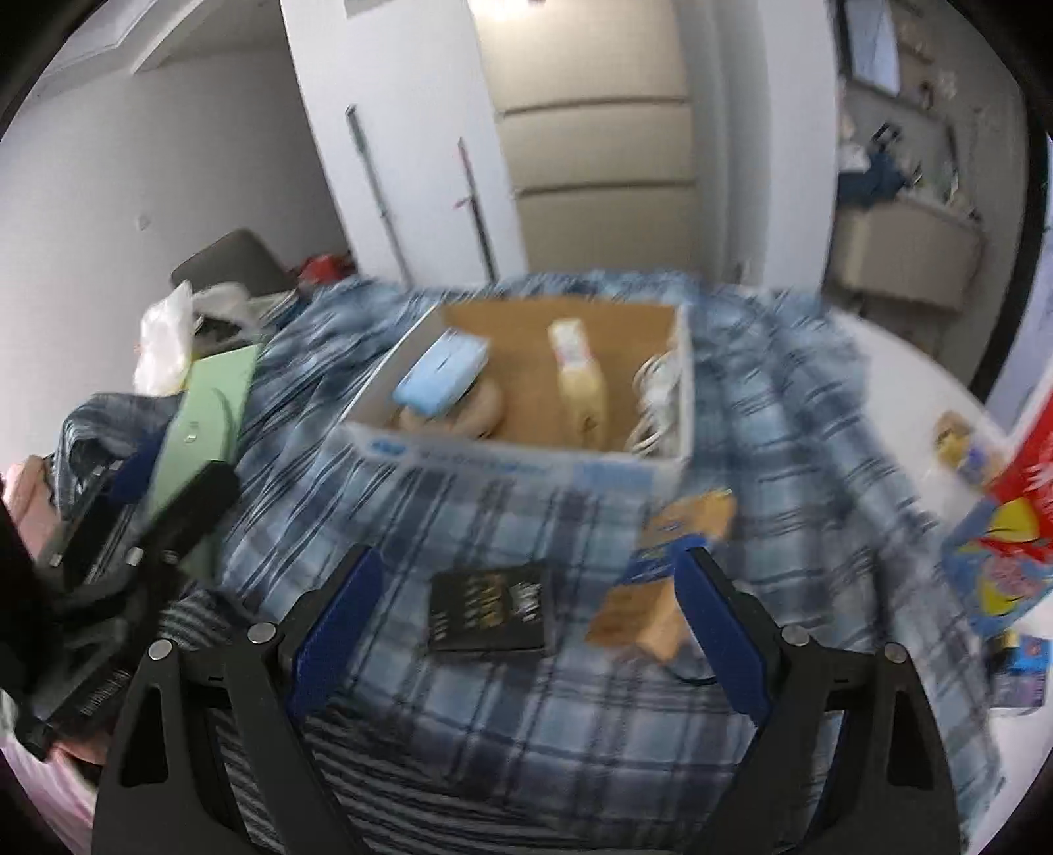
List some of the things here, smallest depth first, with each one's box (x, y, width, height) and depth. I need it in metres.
green board: [147, 345, 113, 239], 0.131 m
brown cardboard package: [586, 491, 150, 171], 0.149 m
black box: [428, 563, 125, 93], 0.187 m
beige bottle: [548, 318, 61, 133], 0.240 m
white cable: [626, 353, 53, 103], 0.293 m
small blue box: [392, 329, 97, 90], 0.296 m
brown tape roll: [398, 378, 106, 61], 0.298 m
white cardboard box: [342, 305, 352, 196], 0.305 m
gray chair: [170, 228, 127, 69], 0.811 m

